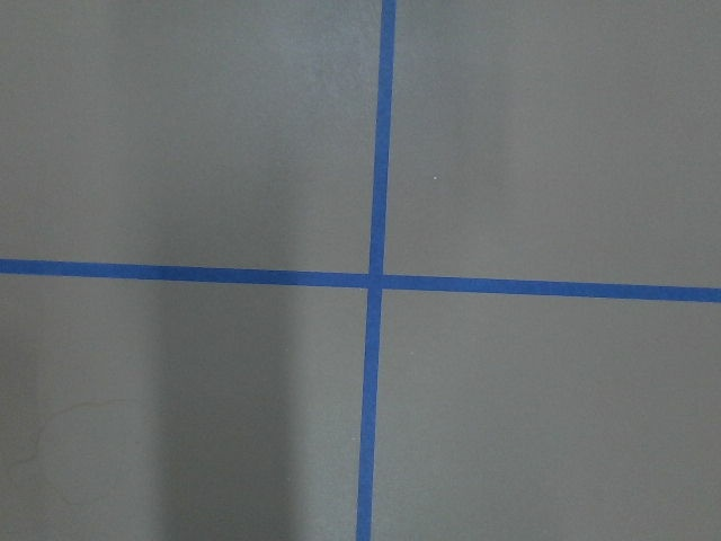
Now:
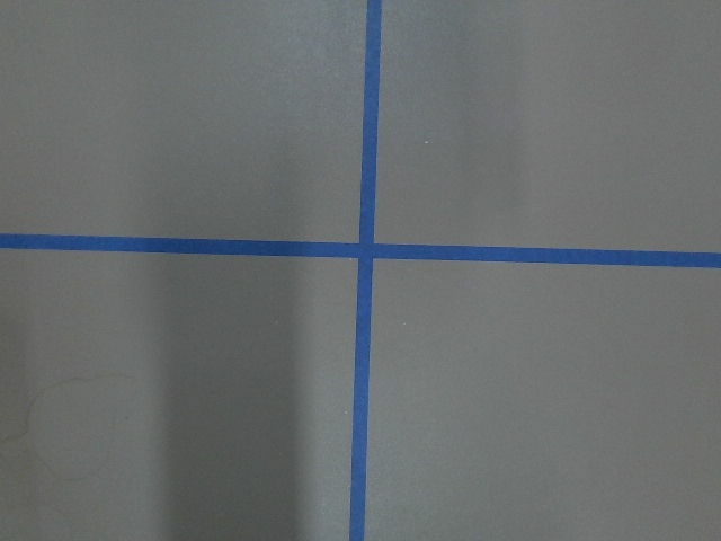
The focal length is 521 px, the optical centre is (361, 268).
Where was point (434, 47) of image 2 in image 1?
[443, 87]
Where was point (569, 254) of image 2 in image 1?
[570, 287]
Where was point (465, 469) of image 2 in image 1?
[469, 495]
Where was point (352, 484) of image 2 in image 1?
[358, 509]
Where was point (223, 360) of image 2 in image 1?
[234, 386]
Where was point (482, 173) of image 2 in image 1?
[488, 208]
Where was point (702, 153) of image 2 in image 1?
[696, 193]
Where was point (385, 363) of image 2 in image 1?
[392, 391]
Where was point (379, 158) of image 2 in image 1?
[389, 192]
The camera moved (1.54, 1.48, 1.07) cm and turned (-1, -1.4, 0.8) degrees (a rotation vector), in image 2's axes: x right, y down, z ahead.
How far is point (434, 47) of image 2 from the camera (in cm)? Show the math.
Same point in image 1: (443, 87)
Lens distortion: small
Corrected for the turn = (443, 87) rotated by (1, 1.4, -0.8) degrees = (454, 75)
Parallax in y = 75 - 47 = 28 px
Pixels from centre = 75 - 268 = -193 px
Depth = (focal length × move down - pixels from centre × move ahead) / parallax = (521 × 1.48 - (-193) × 1.07) / 28 = (771.08 - (-206.51)) / 28 = 977.59 / 28 = 34.9 cm
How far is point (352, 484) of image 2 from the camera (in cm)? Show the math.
Same point in image 1: (358, 509)
Lens distortion: small
Corrected for the turn = (358, 509) rotated by (1, 1.4, -0.8) degrees = (374, 498)
Parallax in x = 374 - 352 = 22 px
Pixels from centre = 374 - 361 = 13 px
Depth = (focal length × move right - pixels from centre × move ahead) / parallax = (521 × 1.54 - 13 × 1.07) / 22 = (802.34 - 13.91) / 22 = 788.43 / 22 = 35.8 cm
